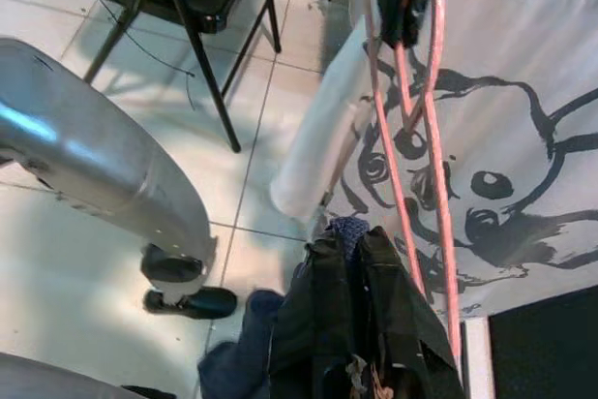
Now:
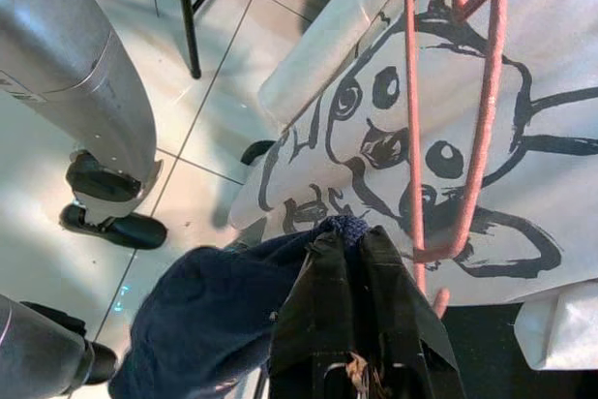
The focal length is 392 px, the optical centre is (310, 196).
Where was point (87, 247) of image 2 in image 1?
[170, 326]
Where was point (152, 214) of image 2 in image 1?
[221, 284]
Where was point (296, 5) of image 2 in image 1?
[313, 64]
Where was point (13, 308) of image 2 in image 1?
[114, 393]
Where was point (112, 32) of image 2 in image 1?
[155, 144]
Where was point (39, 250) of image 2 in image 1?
[131, 336]
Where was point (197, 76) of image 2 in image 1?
[238, 149]
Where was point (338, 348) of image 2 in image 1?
on the gripper
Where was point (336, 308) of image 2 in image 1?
on the gripper
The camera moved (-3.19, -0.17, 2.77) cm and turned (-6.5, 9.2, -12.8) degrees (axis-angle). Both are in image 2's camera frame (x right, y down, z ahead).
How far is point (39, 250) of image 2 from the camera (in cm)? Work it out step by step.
Same point in image 1: (131, 336)
Lens distortion: small
Without the rotation = (131, 336) rotated by (6.5, -9.2, 12.8) degrees = (31, 246)
Parallax in x = 31 - 39 = -8 px, too small to triangulate
Estimated depth ≈ 69.1 cm
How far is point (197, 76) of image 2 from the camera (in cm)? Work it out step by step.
Same point in image 1: (238, 149)
Lens distortion: small
Without the rotation = (238, 149) rotated by (6.5, -9.2, 12.8) degrees = (187, 77)
Parallax in x = 187 - 197 = -10 px
Pixels from centre = 187 - 310 = -123 px
Depth = (focal length · move right - pixels from centre · move ahead) / parallax = (392 · (-3.19) - (-123) · 2.77) / (-10) = (-1250.48 - (-340.71)) / (-10) = -909.77 / (-10) = 91.0 cm
